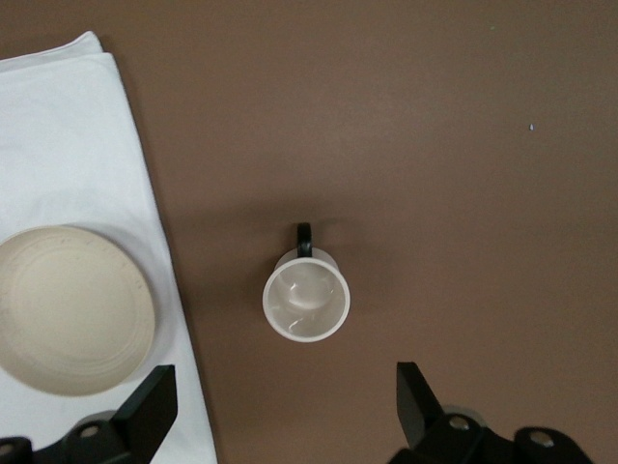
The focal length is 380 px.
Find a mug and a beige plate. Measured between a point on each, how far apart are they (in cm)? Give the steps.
Mug: at (305, 299), depth ≈ 49.4 cm
Beige plate: at (78, 311), depth ≈ 48.5 cm
Gap across the image ≈ 29.8 cm
Depth gap = 49.4 − 48.5 = 0.9 cm
Distance = √(gap across the image² + depth gap²) = √(29.8² + 0.9²) = 29.8 cm
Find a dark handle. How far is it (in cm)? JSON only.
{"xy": [303, 246], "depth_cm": 42.6}
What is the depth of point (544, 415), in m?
0.529
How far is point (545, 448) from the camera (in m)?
0.091
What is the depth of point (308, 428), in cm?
53.1
